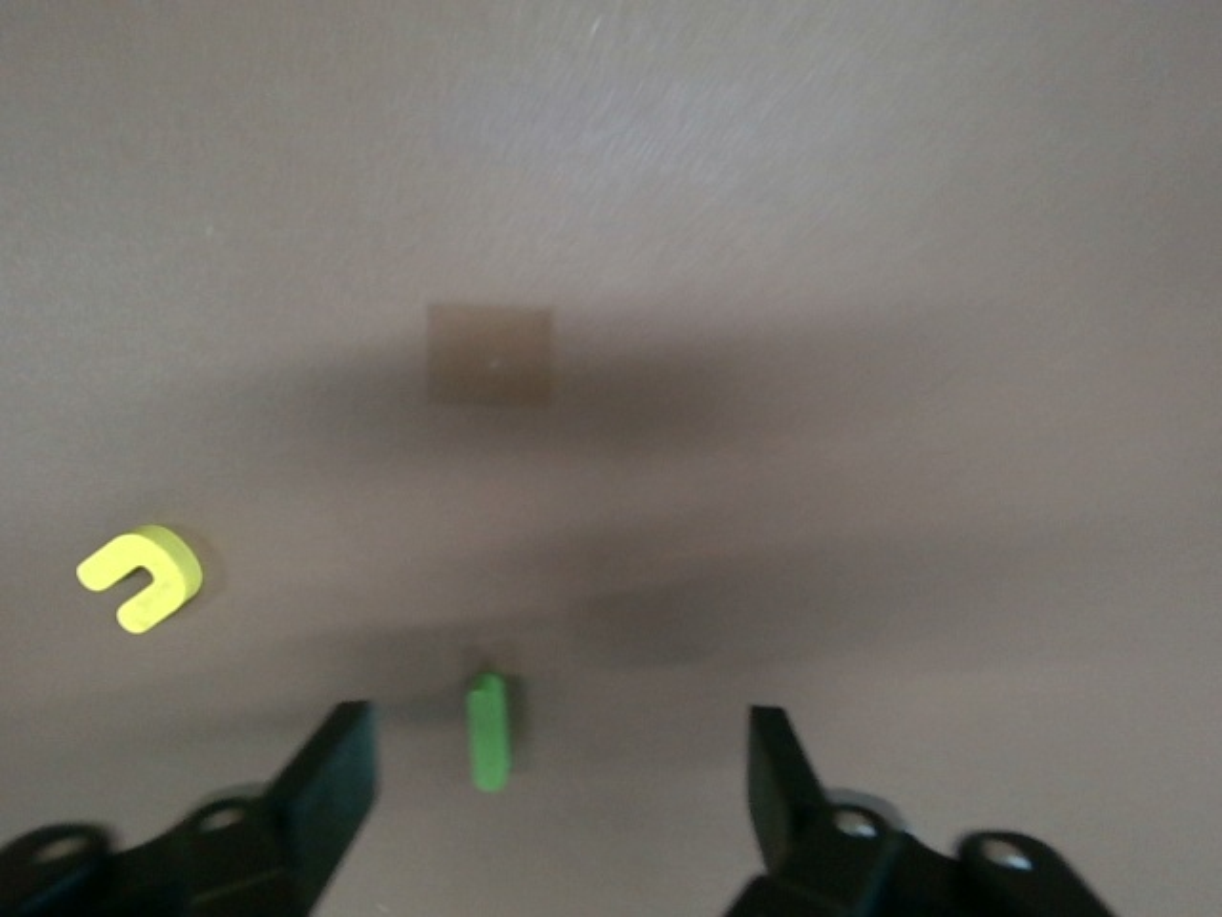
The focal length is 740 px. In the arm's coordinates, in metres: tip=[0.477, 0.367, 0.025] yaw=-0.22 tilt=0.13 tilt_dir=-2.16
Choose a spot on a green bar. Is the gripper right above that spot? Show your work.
Green bar: pixel (489, 692)
Spot straight below the gripper: (579, 657)
Gap right in the image: about -0.024 m
Gap up in the image: about -0.008 m
Image right, in the arm's axes = (cos(yaw), sin(yaw)) = (cos(-0.22), sin(-0.22)) = (0.976, -0.218)
Image up, in the arm's axes = (-sin(yaw), cos(yaw)) = (0.218, 0.976)
Move = gap right * image right + gap up * image up = -0.024 * (0.976, -0.218) + (-0.008) * (0.218, 0.976) = (-0.025, -0.003) m
New position = tip + move = (0.477, 0.367) + (-0.025, -0.003) = (0.452, 0.364) m
Distance to move = sqrt((-0.025)^2 + (-0.003)^2) = 0.025 m
Lined up (within 0.02 m)? 0.025 >= 0.02, so no
